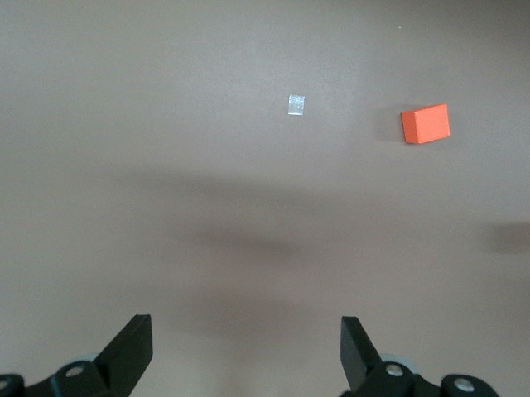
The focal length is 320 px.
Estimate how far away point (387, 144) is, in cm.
53.0
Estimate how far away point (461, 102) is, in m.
0.517
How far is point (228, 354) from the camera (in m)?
0.613
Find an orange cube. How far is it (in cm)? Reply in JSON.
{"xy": [426, 124], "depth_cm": 48.1}
